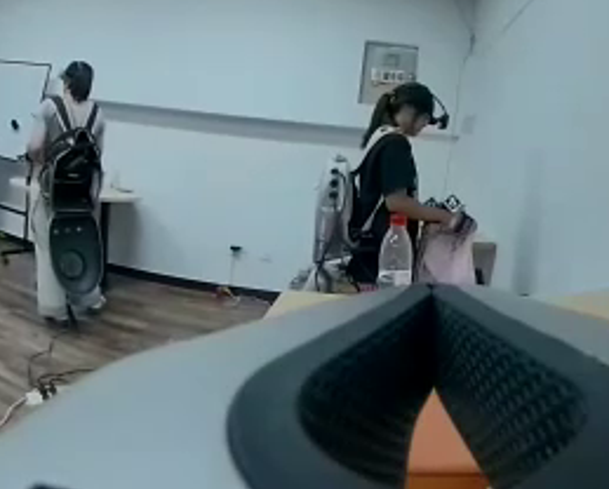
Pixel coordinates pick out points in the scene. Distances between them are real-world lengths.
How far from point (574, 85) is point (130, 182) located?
3447 millimetres

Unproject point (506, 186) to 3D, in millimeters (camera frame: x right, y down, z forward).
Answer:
(1154, -279, 1839)

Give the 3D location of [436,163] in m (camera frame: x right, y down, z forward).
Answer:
(1.044, -0.622, 2.706)

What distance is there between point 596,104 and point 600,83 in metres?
0.086

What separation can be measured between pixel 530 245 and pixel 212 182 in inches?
99.37

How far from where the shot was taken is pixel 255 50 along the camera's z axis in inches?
109.53

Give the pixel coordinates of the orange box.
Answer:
[438, 454]

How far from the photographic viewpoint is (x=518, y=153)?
65.04 inches

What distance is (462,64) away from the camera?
2.502 metres

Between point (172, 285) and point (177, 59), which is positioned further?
point (172, 285)

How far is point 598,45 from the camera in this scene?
857 mm

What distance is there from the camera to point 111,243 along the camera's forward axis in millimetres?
3402

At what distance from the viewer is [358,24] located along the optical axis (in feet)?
8.499

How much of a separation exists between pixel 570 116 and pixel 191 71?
2.918 m

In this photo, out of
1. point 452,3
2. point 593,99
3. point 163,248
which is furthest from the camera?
point 163,248

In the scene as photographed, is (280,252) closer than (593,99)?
No

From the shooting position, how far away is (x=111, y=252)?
3.422 metres

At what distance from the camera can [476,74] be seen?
233.8cm
